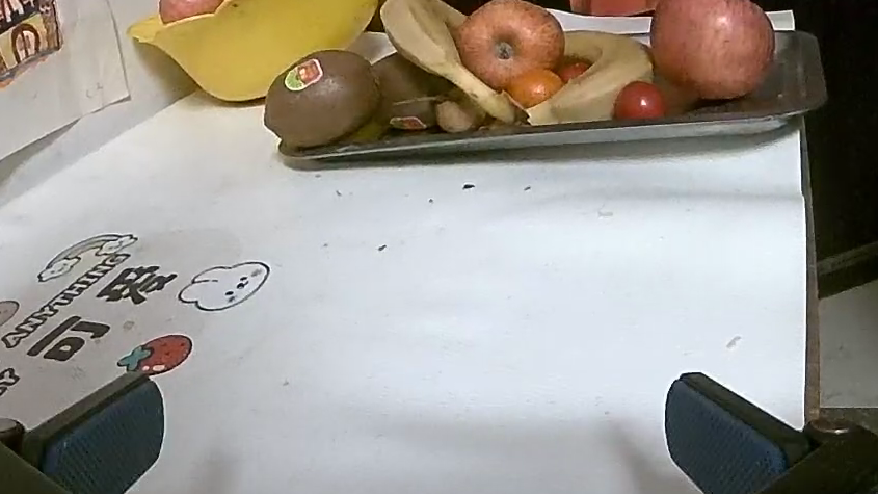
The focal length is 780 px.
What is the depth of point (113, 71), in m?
0.60
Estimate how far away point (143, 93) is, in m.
0.63
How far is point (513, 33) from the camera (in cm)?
44.2
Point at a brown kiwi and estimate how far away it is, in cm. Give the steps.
Position in the image: (327, 98)
Endpoints: (273, 131), (371, 69)
Size in pixels = sqrt((371 - 273)^2 + (131 - 69)^2) = 116 px
Physical size ≈ 6.4 cm
Distance from the camera = focal length * physical size / size in pixels = 780 * 6.4 / 116 = 43.0 cm
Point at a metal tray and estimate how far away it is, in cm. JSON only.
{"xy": [795, 88], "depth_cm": 35.6}
